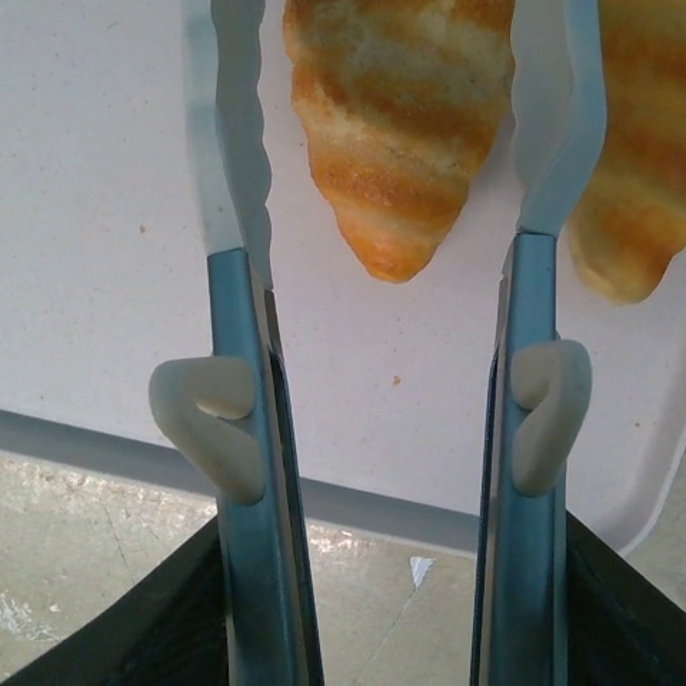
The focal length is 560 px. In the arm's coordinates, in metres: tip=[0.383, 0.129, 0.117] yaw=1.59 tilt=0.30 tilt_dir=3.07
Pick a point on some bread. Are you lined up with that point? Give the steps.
Bread: pixel (400, 82)
Spot straight below the gripper: (384, 377)
Error right in the picture ≈ 0.005 m
Error up in the picture ≈ 0.089 m
Picture right, in the arm's axes = (cos(yaw), sin(yaw)) = (cos(1.59), sin(1.59)) = (-0.019, 1.000)
Picture up, in the arm's axes = (-sin(yaw), cos(yaw)) = (-1.000, -0.019)
Move = error right * picture right + error up * picture up = 0.005 * (-0.019, 1.000) + 0.089 * (-1.000, -0.019) = (-0.089, 0.003) m
New position = tip + move = (0.383, 0.129) + (-0.089, 0.003) = (0.294, 0.132) m
Length of the move = sqrt((-0.089)^2 + 0.003^2) = 0.089 m
Lined up (within 0.02 m)? 0.089 >= 0.02, so no
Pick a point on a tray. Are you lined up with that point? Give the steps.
Tray: pixel (66, 257)
Spot straight below the gripper: (384, 377)
Error right in the picture ≈ -0.109 m
Error up in the picture ≈ 0.044 m
Picture right, in the arm's axes = (cos(yaw), sin(yaw)) = (cos(1.59), sin(1.59)) = (-0.019, 1.000)
Picture up, in the arm's axes = (-sin(yaw), cos(yaw)) = (-1.000, -0.019)
Move = error right * picture right + error up * picture up = -0.109 * (-0.019, 1.000) + 0.044 * (-1.000, -0.019) = (-0.042, -0.110) m
New position = tip + move = (0.383, 0.129) + (-0.042, -0.110) = (0.341, 0.019) m
Length of the move = sqrt((-0.042)^2 + (-0.110)^2) = 0.118 m
Lined up (within 0.02 m)? 0.118 >= 0.02, so no
